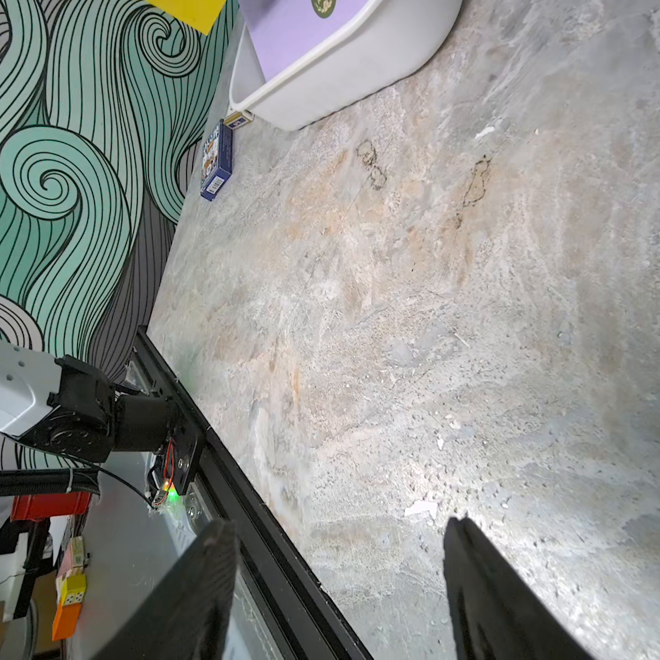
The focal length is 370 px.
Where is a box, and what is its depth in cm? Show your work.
Location: (218, 154)
Edge pixels: (215, 194), (219, 122)
Size in the image = sqrt((219 - 215)^2 + (194 - 122)^2) = 72 px
True size: about 9.7 cm
Depth = focal length * true size / size in the image = 370 * 9.7 / 72 = 49.8 cm
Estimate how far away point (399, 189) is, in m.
0.251
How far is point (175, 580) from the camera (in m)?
0.072
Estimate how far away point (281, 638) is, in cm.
25.9
